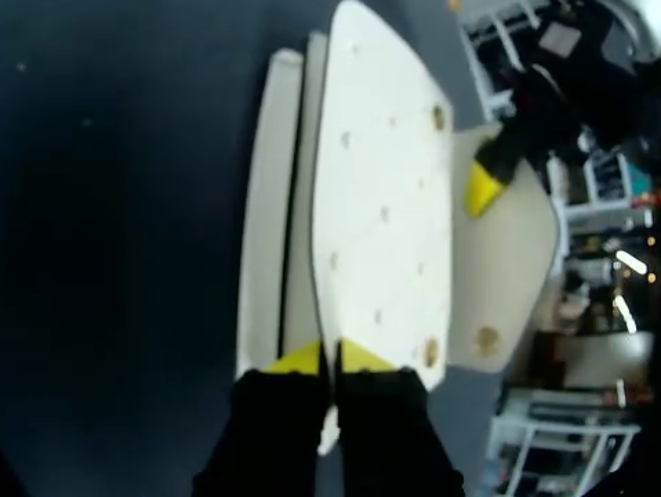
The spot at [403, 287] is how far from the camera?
145mm
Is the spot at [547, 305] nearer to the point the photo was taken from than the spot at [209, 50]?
no
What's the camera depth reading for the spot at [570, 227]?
2083mm
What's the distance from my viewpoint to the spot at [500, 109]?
2501mm
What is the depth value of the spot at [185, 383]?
112mm
